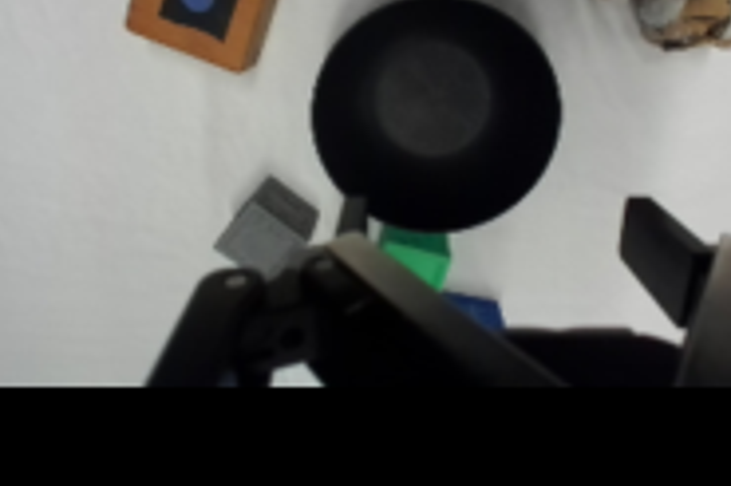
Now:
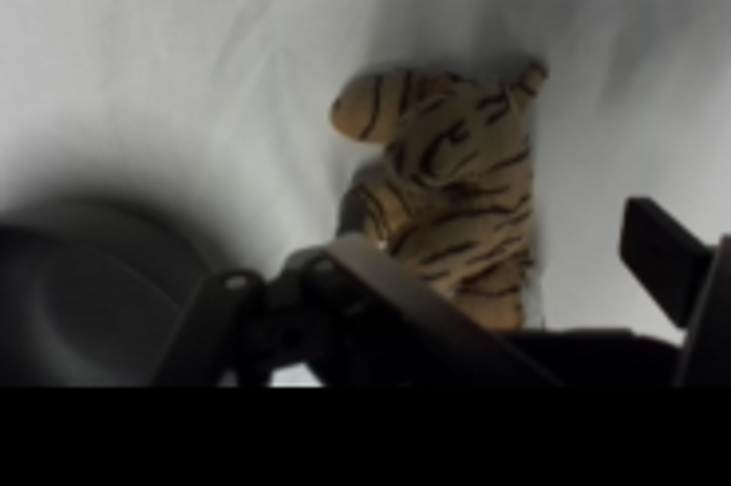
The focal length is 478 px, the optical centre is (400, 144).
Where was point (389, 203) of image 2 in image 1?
out of view
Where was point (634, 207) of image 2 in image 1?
on the gripper
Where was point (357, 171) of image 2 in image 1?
out of view
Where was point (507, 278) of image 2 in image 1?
out of view
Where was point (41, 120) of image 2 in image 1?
out of view
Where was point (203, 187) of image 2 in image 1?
out of view
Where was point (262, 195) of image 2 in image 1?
out of view
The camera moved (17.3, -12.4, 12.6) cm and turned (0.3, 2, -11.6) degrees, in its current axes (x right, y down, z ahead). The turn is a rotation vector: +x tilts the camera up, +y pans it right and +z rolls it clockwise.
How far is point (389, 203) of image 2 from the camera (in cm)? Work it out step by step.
In image 1: out of view, so can't triangulate
Estimated depth ≈ 21.5 cm
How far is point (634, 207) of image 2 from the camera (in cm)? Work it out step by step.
In image 1: it moves with the camera, so can't triangulate
Estimated depth ≈ 13.8 cm
